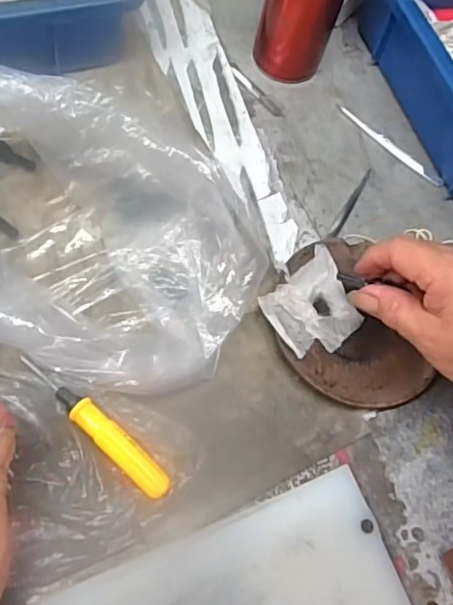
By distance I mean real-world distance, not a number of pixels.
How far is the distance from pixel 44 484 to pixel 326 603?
0.537ft

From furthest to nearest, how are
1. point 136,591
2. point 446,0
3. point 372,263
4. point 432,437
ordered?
1. point 446,0
2. point 432,437
3. point 372,263
4. point 136,591

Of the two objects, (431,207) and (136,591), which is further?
(431,207)

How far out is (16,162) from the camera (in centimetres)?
40.7

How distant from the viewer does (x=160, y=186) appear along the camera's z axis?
373mm

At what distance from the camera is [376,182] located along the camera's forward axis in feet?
1.507

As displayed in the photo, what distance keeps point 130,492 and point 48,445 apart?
52 millimetres

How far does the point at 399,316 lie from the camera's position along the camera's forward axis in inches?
12.82

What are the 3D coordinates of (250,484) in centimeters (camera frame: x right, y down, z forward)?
(1.4, 10.5, 34.5)

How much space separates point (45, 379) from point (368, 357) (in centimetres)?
20.2

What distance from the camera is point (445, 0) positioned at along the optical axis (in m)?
0.556

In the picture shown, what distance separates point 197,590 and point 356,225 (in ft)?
0.882

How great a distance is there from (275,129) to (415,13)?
13.6 centimetres

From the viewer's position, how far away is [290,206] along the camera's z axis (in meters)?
0.436

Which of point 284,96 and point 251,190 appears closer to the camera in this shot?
point 251,190

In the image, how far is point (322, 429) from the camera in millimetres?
366

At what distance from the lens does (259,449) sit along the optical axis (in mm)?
354

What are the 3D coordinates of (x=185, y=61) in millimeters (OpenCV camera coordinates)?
(-34, -200, 472)

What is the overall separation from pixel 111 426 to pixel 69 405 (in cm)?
2.7

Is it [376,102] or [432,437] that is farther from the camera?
[376,102]

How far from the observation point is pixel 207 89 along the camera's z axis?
18.32 inches

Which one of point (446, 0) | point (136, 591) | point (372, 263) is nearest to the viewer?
point (136, 591)

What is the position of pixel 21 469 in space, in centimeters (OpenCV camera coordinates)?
(-11.3, 9.1, 32.5)
